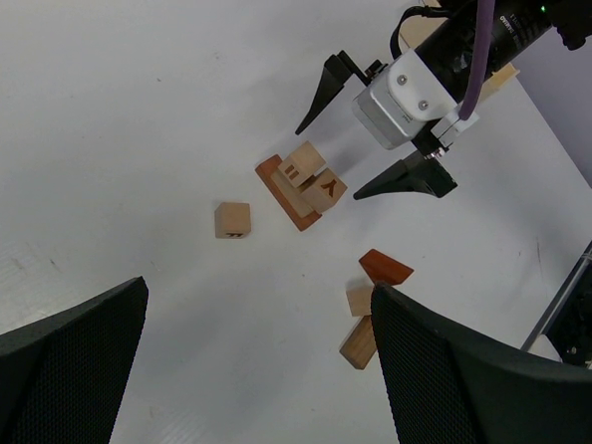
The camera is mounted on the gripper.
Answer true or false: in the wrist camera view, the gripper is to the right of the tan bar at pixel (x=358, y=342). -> false
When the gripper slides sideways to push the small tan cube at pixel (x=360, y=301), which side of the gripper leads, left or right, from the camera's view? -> right
